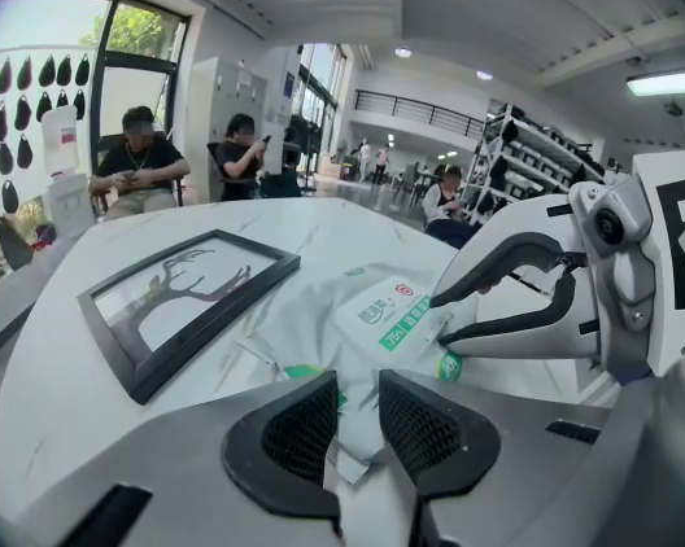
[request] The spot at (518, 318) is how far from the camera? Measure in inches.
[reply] 3.5 inches
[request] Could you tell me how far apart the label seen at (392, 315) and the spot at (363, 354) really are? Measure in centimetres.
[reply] 3.6 centimetres
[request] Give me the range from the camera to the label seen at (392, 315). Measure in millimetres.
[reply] 133 millimetres
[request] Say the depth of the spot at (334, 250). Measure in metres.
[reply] 0.296 metres
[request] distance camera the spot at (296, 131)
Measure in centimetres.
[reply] 343.6 centimetres
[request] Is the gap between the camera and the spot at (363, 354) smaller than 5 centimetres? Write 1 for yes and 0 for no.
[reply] 0
